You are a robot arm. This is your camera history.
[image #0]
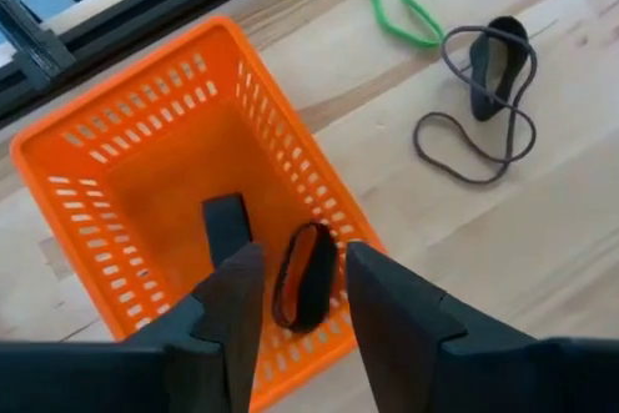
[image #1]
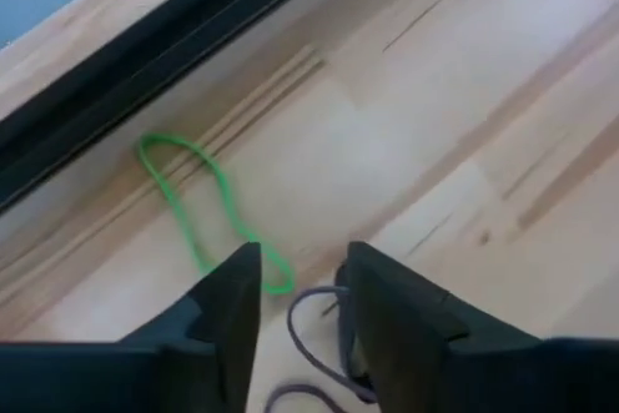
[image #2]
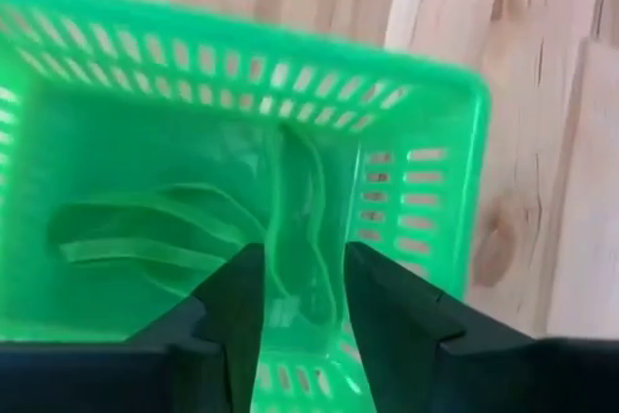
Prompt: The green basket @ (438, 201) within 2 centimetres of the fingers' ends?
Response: no

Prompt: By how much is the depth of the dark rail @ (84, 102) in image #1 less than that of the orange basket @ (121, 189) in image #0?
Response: 9.3 centimetres

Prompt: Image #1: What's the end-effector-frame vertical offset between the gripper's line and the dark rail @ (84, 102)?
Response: 3.8 centimetres up

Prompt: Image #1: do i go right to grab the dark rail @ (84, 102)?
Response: no

